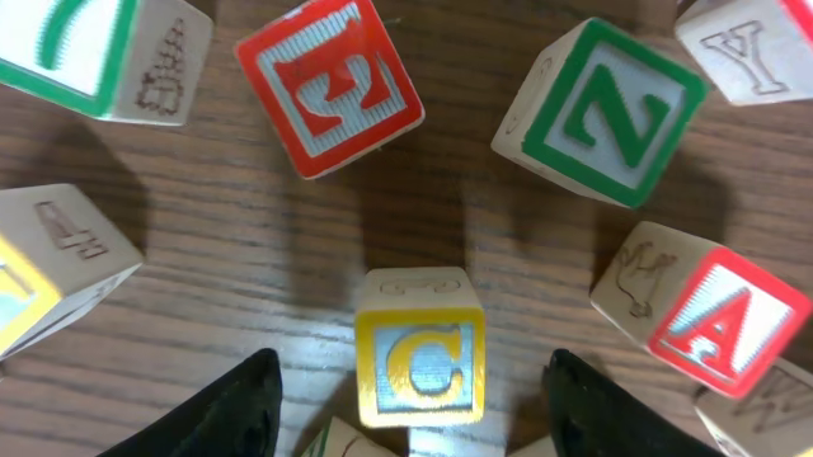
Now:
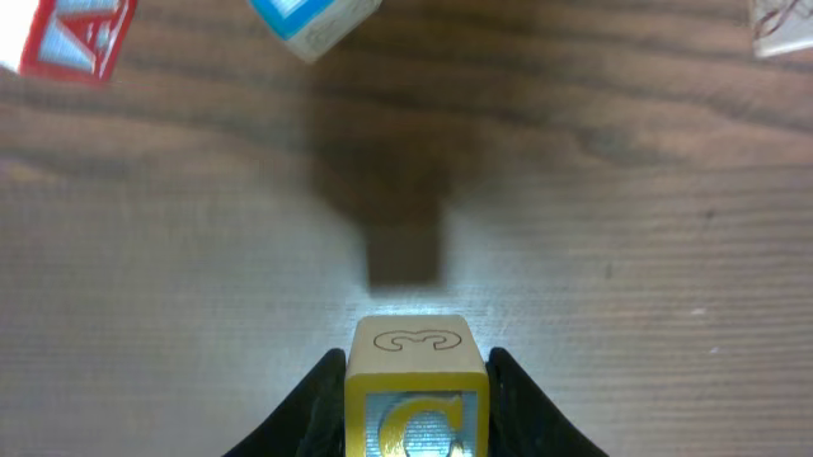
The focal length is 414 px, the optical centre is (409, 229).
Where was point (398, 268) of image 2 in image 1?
out of view
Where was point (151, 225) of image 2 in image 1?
out of view
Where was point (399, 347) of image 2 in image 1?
moved
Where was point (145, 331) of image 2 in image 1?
out of view
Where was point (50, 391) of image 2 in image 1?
out of view
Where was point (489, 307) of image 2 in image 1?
out of view
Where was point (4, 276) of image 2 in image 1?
out of view
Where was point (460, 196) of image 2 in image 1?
out of view
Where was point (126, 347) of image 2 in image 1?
out of view
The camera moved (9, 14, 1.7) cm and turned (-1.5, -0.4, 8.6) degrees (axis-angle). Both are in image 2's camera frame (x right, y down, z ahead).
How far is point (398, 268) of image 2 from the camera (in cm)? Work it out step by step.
Match in image 1: out of view, so can't triangulate
Depth by eye ≈ 14.0 cm
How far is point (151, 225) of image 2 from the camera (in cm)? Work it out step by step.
Match in image 1: out of view, so can't triangulate
Depth by eye ≈ 13.3 cm
